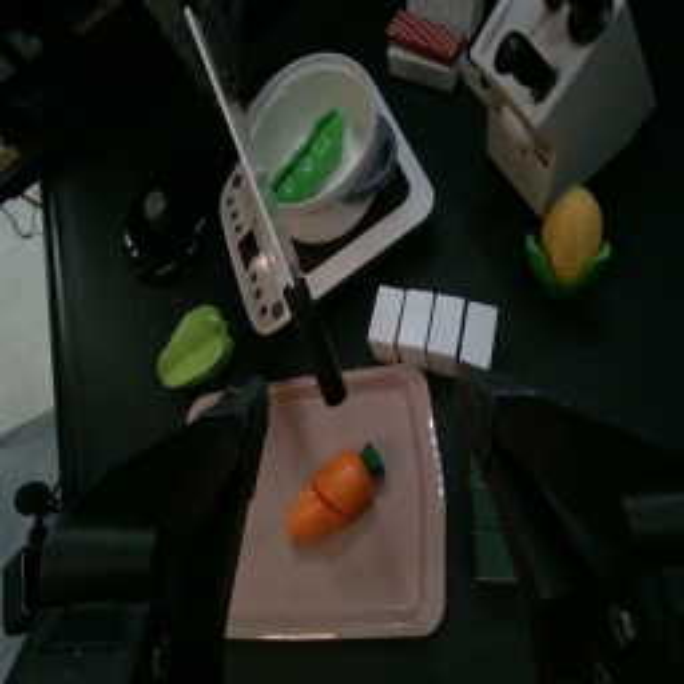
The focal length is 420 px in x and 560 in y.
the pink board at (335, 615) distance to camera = 307 mm.
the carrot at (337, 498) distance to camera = 299 mm.
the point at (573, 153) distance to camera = 314 mm.
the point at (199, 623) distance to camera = 99 mm.
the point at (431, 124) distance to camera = 422 mm.
